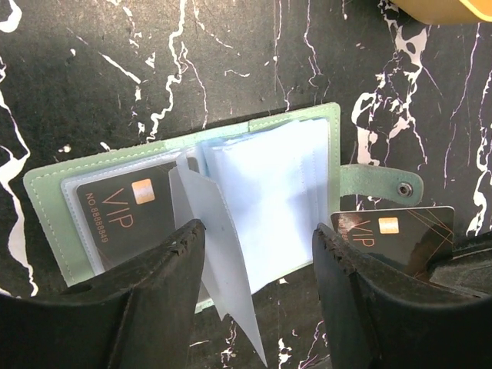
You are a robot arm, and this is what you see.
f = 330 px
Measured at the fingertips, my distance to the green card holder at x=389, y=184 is 10 centimeters.
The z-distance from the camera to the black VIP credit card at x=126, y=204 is 15 centimeters.
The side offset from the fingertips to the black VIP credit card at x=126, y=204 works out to 6 centimeters left.
